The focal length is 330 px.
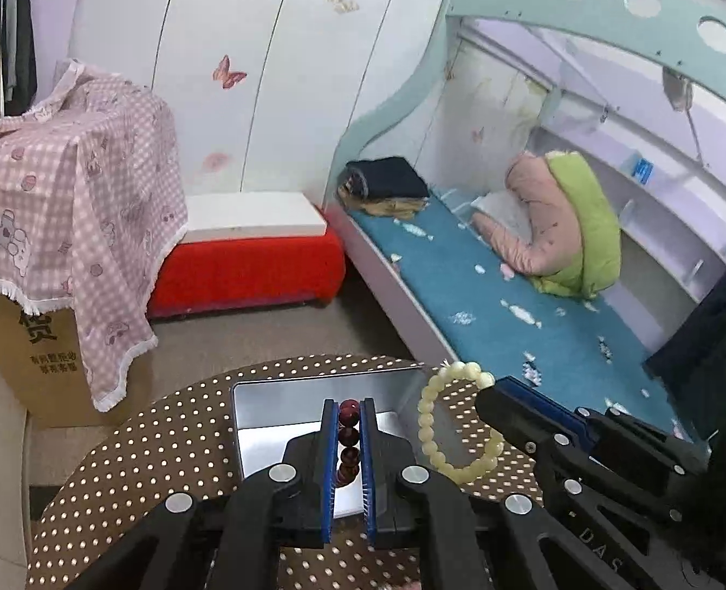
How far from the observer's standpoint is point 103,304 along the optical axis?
1.571 ft

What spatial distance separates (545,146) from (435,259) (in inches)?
46.87

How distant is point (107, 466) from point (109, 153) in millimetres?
568

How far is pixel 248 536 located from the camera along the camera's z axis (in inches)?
1.94

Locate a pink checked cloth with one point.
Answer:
(52,206)

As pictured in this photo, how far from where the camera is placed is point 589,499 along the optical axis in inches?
2.96

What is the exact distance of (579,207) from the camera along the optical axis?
1130mm

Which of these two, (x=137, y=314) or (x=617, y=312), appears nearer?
(x=137, y=314)

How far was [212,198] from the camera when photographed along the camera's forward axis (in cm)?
117.1

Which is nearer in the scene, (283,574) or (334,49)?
(283,574)

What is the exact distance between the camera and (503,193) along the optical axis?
138.4 centimetres

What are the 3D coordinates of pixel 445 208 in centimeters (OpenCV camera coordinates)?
(40.2, -42.6, 157.9)

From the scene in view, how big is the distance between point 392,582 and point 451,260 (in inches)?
43.03

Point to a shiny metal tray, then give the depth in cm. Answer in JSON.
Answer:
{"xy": [285, 401], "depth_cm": 21.9}

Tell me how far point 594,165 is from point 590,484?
183.2 cm

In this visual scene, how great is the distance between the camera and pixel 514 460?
274mm

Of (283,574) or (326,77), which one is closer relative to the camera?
(283,574)

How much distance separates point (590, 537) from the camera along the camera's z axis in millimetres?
63

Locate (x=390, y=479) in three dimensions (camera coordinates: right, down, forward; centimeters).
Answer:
(0.7, 4.6, 7.5)
